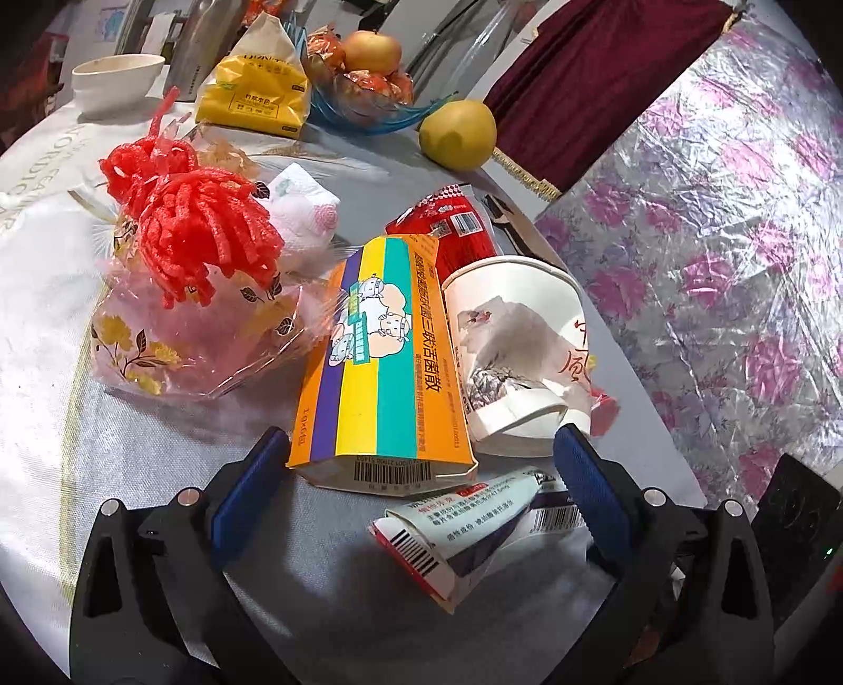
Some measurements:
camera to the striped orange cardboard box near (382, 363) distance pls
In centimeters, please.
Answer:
The depth is 10.6 cm.
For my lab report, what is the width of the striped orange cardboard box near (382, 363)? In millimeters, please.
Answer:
Around 57 mm across.
